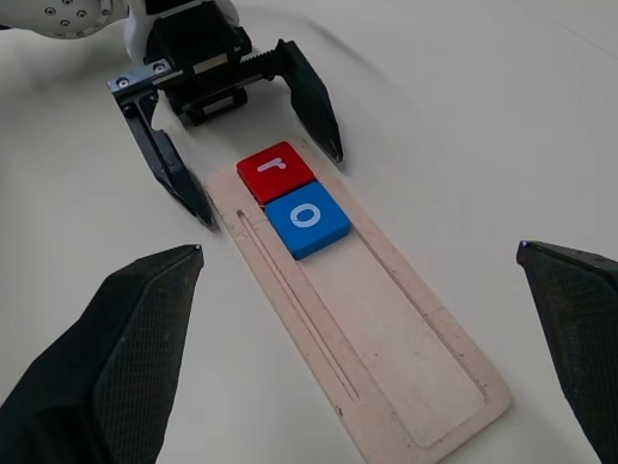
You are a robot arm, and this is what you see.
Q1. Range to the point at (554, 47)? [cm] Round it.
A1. 30 cm

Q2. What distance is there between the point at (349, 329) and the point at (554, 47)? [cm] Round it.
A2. 24 cm

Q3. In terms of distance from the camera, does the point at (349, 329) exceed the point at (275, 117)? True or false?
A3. False

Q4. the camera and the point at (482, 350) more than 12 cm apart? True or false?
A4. True

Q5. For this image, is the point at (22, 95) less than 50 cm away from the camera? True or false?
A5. True

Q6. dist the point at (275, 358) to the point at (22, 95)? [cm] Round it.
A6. 25 cm

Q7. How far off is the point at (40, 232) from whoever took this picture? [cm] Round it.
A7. 24 cm

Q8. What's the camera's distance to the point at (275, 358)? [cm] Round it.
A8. 21 cm

